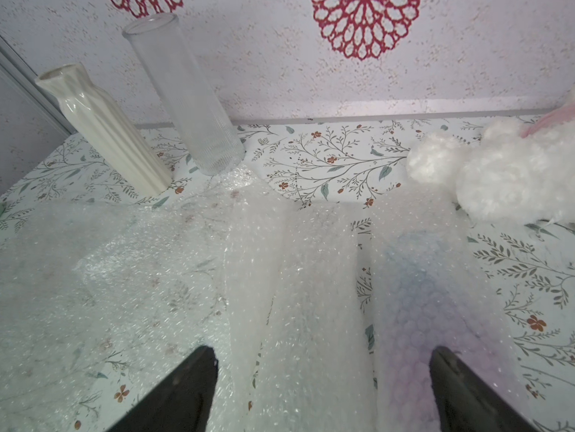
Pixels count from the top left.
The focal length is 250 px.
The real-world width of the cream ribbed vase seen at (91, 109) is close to 2.3 inches.
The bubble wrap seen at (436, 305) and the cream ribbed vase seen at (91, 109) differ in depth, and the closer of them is the bubble wrap.
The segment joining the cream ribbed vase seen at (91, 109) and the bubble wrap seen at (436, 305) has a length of 17.6 inches.
